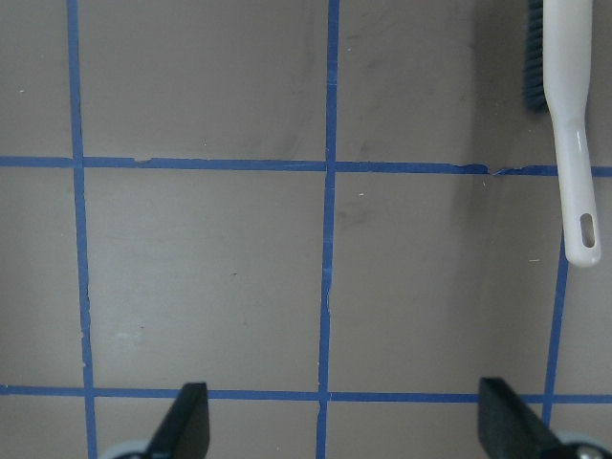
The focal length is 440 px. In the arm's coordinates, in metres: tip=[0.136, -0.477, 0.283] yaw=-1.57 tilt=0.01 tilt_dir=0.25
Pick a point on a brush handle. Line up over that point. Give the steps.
Brush handle: pixel (568, 18)
Where the gripper would land: (321, 263)
Offset right in the picture ≈ 0.205 m
Offset up in the picture ≈ 0.210 m
Picture right, in the arm's axes = (cos(yaw), sin(yaw)) = (cos(-1.57), sin(-1.57)) = (0.001, -1.000)
Picture up, in the arm's axes = (-sin(yaw), cos(yaw)) = (1.000, 0.001)
Move = offset right × picture right + offset up × picture up = 0.205 × (0.001, -1.000) + 0.210 × (1.000, 0.001) = (0.210, -0.205) m
Goal = tip + move = (0.136, -0.477) + (0.210, -0.205) = (0.346, -0.682) m
Distance to move = √(0.210² + (-0.205)²) = 0.293 m
Lined up already (within 0.02 m)? 0.293 ≥ 0.02, so no
